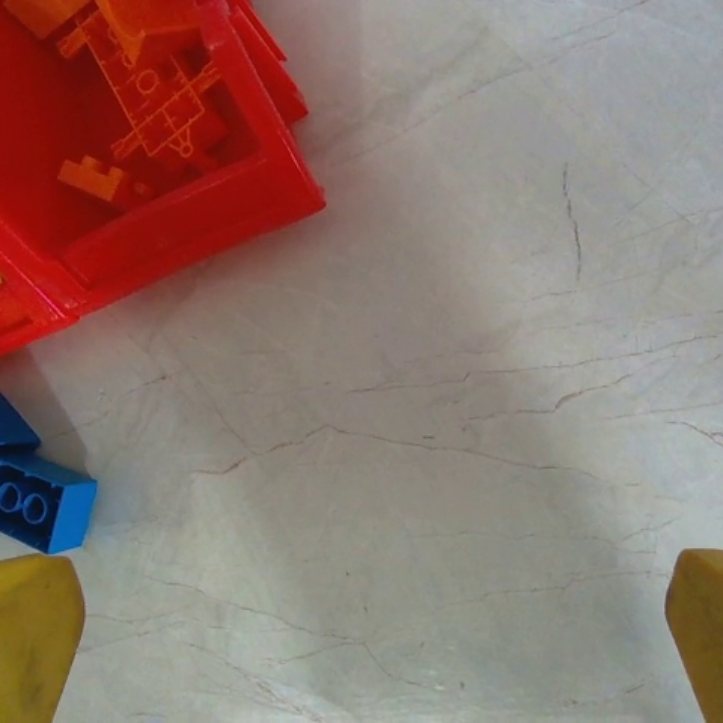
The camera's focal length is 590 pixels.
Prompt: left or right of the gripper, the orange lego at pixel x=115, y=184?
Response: Left

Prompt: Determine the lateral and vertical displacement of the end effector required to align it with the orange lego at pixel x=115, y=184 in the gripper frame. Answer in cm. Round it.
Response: 10 cm left, 3 cm up

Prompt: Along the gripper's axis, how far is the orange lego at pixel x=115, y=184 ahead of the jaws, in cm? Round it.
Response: 18 cm

